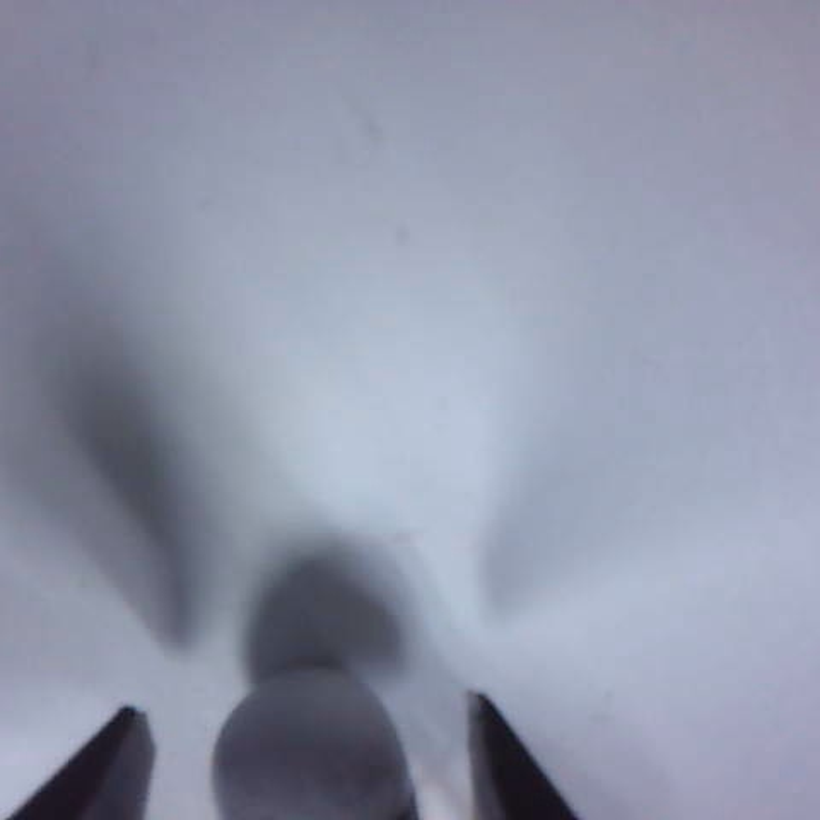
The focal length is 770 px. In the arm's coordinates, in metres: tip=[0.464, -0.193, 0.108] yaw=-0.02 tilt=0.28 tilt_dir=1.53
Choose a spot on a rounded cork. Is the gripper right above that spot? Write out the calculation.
Rounded cork: at (308, 755)
Going straight down, the gripper lands at: (309, 706)
Gap right in the image ≈ 0.000 m
Gap up in the image ≈ -0.004 m
Image right, in the arm's axes = (cos(yaw), sin(yaw)) = (cos(-0.02), sin(-0.02)) = (1.000, -0.020)
Image up, in the arm's axes = (-sin(yaw), cos(yaw)) = (0.020, 1.000)
Move = gap right * image right + gap up * image up = 0.000 * (1.000, -0.020) + (-0.004) * (0.020, 1.000) = (0.000, -0.004) m
Goal = tip + move = (0.464, -0.193) + (0.000, -0.004) = (0.464, -0.197) m
Length of the move = sqrt(0.000^2 + (-0.004)^2) = 0.004 m
Lined up (within 0.02 m)? 0.004 < 0.02, so yes
